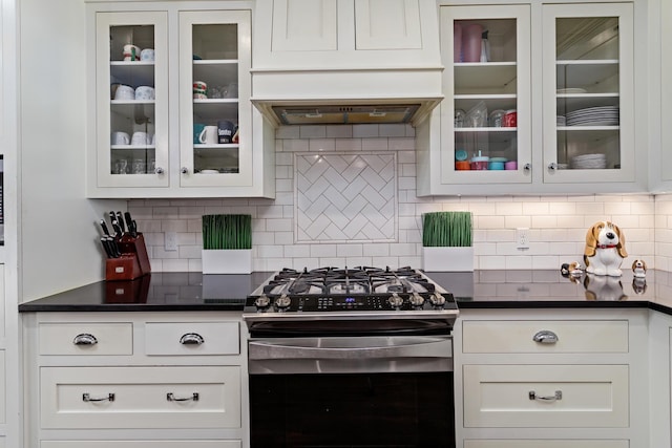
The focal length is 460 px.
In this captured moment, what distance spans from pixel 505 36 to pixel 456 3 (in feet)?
0.88

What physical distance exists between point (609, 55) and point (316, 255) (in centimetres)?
166

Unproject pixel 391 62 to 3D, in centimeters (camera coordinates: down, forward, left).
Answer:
(-65, 183, -22)

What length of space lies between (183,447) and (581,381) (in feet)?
4.74

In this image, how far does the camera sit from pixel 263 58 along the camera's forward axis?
1.83 m

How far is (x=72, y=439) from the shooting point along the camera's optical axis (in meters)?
1.63

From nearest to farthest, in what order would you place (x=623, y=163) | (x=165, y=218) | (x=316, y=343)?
(x=316, y=343) < (x=623, y=163) < (x=165, y=218)

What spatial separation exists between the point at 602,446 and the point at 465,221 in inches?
41.2

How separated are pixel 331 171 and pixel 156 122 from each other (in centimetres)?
87

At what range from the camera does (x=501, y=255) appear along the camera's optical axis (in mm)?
2355

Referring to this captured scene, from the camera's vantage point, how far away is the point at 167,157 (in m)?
2.04

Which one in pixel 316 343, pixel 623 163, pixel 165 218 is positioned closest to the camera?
pixel 316 343

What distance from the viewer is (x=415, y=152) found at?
236 cm

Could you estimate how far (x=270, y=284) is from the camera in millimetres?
1796

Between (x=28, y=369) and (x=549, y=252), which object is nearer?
(x=28, y=369)

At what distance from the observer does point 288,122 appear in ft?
7.43

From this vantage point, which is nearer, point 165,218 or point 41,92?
point 41,92

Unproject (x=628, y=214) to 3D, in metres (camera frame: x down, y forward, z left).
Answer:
(-0.05, 2.33, -1.50)

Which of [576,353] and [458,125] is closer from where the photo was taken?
[576,353]

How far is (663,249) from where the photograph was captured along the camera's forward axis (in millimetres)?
2271

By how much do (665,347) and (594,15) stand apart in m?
1.44

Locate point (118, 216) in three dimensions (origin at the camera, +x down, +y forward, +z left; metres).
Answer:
(-0.04, 2.19, 1.05)

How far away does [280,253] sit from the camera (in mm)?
2385
